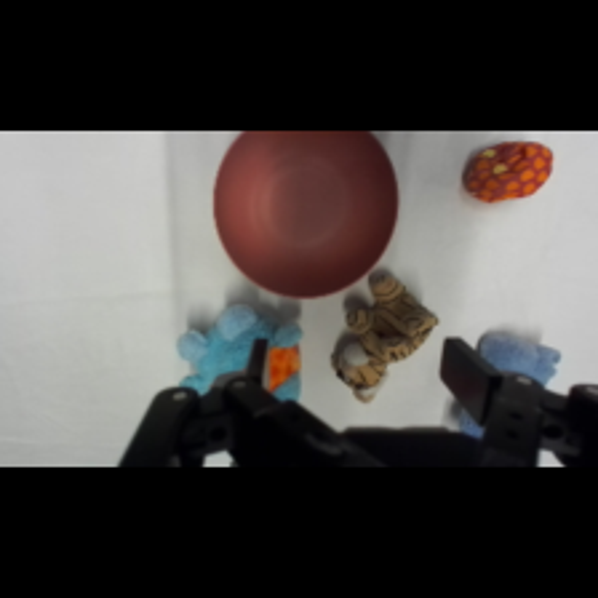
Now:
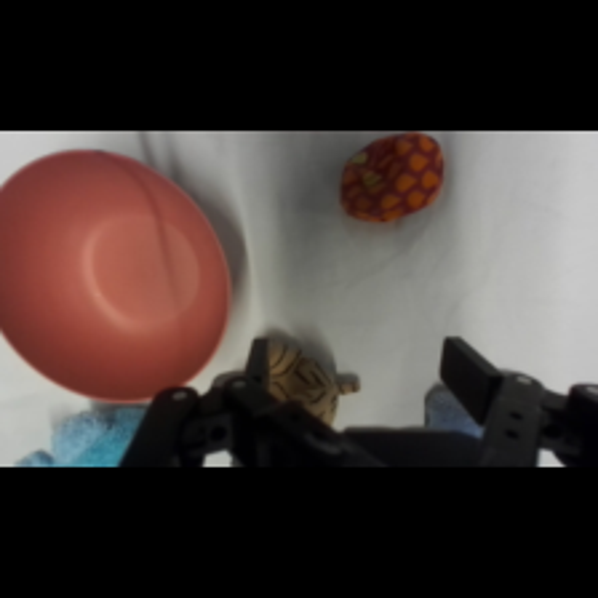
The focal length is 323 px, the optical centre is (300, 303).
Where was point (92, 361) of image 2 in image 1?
[260, 266]
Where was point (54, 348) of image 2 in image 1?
[240, 249]
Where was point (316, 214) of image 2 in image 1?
[441, 188]
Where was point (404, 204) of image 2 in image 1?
[520, 190]
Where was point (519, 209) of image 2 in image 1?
[577, 211]
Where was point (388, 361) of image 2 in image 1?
[461, 306]
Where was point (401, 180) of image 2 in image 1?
[525, 173]
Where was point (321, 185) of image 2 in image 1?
[451, 167]
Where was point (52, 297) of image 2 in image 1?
[239, 212]
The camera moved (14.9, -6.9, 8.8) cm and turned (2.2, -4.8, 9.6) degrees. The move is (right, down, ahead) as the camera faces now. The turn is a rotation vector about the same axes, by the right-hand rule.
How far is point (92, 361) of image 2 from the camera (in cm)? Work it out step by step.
Match in image 1: (260, 266)
Lens distortion: small
Corrected for the turn = (260, 266) rotated by (-2.2, 4.8, -9.6) degrees = (283, 284)
Disparity in x = 283 - 92 = 191 px
Pixels from centre = 283 - 300 = -17 px
Depth = (focal length · move right - pixels from centre · move ahead) / disparity = (323 · 14.9 - (-17) · 8.8) / 191 = (4812.7 - (-149.6)) / 191 = 4962.3 / 191 = 26.0 cm
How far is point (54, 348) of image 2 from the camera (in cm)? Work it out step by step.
Match in image 1: (240, 249)
Lens distortion: small
Corrected for the turn = (240, 249) rotated by (-2.2, 4.8, -9.6) degrees = (261, 271)
Disparity in x = 261 - 54 = 207 px
Pixels from centre = 261 - 300 = -39 px
Depth = (focal length · move right - pixels from centre · move ahead) / disparity = (323 · 14.9 - (-39) · 8.8) / 207 = (4812.7 - (-343.2)) / 207 = 5155.9 / 207 = 24.9 cm
